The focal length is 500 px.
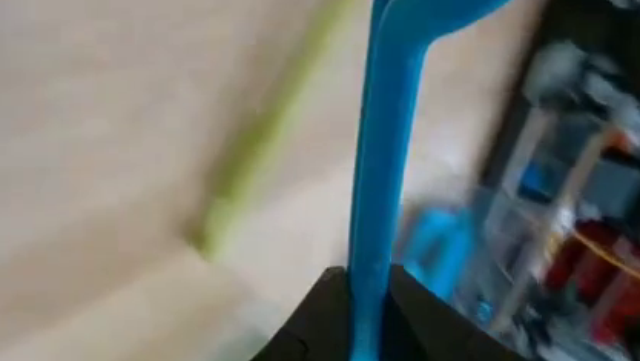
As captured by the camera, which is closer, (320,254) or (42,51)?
(42,51)

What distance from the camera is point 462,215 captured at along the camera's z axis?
0.546m

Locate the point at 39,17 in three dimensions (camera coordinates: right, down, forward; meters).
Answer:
(-0.082, -0.048, 0.143)

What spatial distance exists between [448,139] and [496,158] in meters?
0.153

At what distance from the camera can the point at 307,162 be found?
28.4 centimetres

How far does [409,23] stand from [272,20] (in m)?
0.158

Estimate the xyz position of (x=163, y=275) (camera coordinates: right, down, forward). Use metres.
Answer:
(-0.076, 0.046, 0.235)

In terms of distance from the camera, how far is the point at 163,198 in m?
0.213

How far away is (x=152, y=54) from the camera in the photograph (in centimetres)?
17.7

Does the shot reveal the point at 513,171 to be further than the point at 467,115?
Yes

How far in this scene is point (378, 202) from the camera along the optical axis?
0.080 metres

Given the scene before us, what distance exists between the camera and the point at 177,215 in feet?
0.735

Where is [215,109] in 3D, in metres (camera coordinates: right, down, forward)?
(-0.045, -0.030, 0.212)

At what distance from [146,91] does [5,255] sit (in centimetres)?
7.6

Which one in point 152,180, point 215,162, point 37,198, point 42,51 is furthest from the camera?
point 215,162

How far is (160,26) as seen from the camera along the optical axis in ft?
0.573

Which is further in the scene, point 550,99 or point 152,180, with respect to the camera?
point 550,99

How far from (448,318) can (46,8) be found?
0.460ft

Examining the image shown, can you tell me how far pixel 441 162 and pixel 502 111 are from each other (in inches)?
4.68

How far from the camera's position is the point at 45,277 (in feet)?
0.604

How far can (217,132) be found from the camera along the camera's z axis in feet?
0.717

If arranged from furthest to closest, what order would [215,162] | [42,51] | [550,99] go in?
[550,99] → [215,162] → [42,51]

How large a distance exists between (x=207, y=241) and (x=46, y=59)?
0.123m
